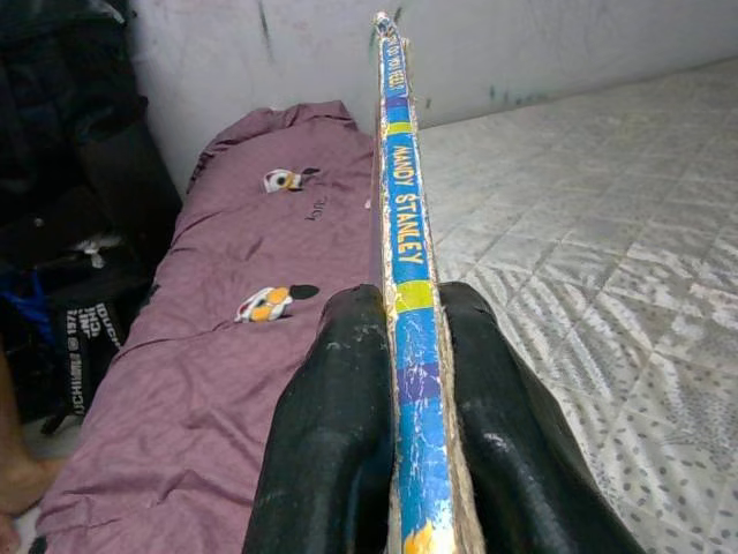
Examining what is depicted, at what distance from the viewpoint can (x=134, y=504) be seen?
0.475 m

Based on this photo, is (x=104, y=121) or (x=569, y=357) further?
(x=104, y=121)

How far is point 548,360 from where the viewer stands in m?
0.548

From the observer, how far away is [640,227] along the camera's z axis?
72.8 centimetres

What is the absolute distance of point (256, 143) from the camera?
3.929 feet

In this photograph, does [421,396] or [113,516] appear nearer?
[421,396]

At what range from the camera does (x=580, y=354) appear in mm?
545

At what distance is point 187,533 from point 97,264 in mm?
862

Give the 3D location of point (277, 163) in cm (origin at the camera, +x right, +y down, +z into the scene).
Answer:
(-22.7, -27.8, 113.4)

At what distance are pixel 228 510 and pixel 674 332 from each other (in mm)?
526

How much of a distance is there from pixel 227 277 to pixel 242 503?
0.450 meters

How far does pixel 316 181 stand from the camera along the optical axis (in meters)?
1.076

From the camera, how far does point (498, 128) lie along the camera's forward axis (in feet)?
3.989

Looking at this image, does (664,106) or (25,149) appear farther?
(664,106)

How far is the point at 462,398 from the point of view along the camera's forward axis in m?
0.065

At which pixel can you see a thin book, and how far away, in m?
(404,253), 0.090 m

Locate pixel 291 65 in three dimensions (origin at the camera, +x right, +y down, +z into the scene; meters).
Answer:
(-0.211, -0.564, 1.234)

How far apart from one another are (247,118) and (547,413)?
51.91 inches
